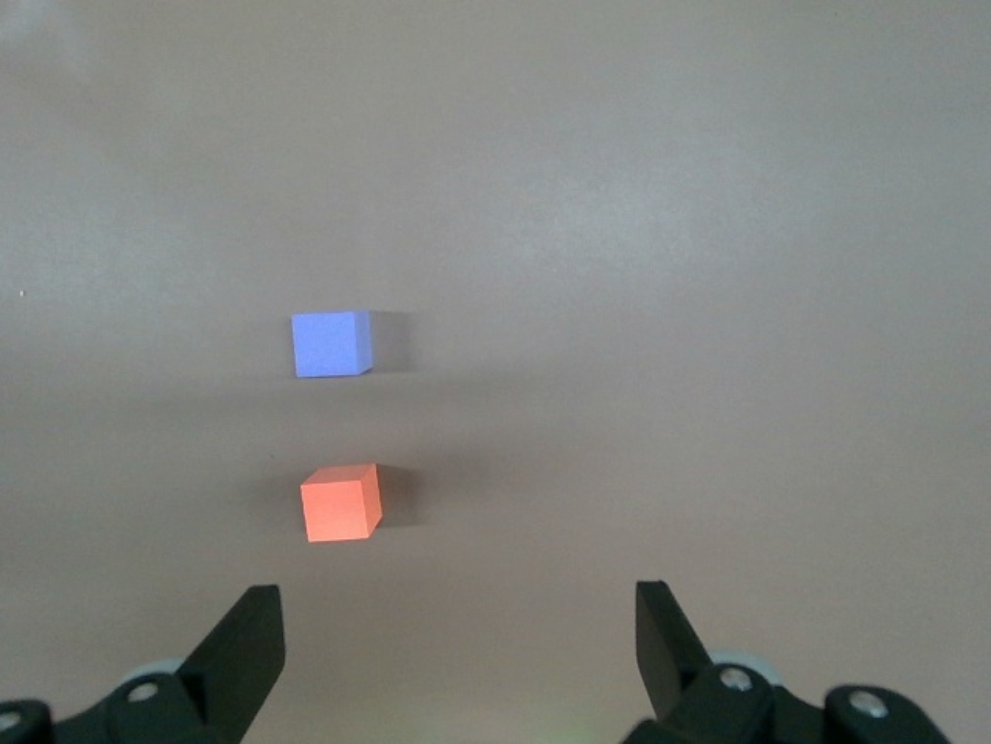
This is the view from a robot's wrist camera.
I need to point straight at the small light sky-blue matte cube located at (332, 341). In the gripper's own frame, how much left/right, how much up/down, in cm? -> 14.2 centimetres left, 4.4 centimetres up.
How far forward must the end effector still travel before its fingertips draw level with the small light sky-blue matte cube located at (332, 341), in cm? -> 40.7 centimetres.
